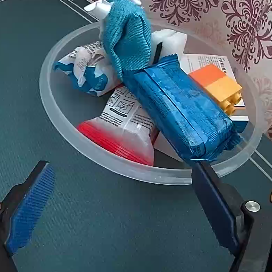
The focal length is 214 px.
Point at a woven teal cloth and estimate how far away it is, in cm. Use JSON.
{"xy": [128, 38], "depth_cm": 16.0}
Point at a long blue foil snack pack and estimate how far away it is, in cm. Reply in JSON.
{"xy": [179, 111], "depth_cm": 14.5}
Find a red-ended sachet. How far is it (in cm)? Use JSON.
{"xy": [119, 134], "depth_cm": 16.0}
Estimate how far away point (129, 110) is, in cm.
17.0
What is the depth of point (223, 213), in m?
0.068
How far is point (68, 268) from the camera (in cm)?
10.7
